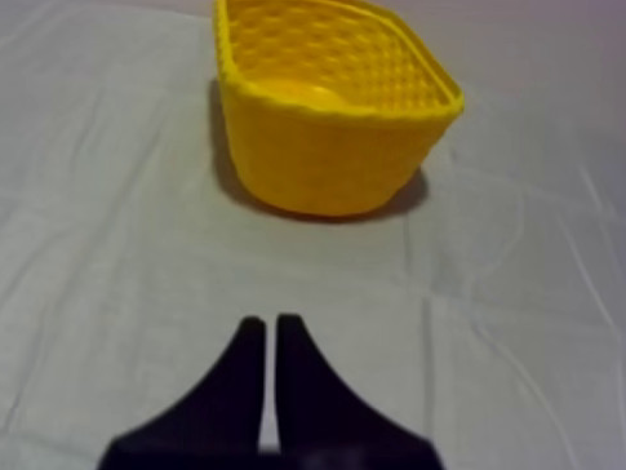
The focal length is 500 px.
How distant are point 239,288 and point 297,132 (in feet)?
0.346

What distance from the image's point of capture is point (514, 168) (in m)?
0.494

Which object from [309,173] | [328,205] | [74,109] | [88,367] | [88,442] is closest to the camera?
[88,442]

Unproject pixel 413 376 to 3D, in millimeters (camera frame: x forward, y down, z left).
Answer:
(304, 89, -64)

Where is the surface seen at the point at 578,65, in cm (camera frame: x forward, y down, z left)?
(57.8, -22.7, -35.9)

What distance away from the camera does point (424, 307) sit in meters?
0.343

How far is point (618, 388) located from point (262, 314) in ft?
0.933

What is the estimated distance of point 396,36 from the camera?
438 mm

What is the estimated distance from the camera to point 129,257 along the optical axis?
0.314 metres

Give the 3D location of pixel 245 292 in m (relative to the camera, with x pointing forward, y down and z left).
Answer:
(0.318, 0.037, 0.043)

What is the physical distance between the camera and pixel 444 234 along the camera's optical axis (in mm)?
400

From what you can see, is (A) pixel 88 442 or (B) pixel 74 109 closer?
(A) pixel 88 442

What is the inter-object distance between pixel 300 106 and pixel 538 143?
37.8 centimetres

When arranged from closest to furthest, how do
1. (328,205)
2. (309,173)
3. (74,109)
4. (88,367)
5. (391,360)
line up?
(88,367)
(391,360)
(309,173)
(328,205)
(74,109)

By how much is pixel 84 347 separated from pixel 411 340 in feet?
0.671

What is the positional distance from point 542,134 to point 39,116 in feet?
1.816

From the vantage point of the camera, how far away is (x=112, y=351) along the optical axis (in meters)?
0.267

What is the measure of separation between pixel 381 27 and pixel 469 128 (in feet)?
0.505

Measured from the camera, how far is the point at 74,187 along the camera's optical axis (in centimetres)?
34.3

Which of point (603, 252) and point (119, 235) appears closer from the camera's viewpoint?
point (119, 235)

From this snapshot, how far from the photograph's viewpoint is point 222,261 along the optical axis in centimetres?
33.1

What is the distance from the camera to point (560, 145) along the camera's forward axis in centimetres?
55.9

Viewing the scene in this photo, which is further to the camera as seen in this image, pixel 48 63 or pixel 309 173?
pixel 48 63
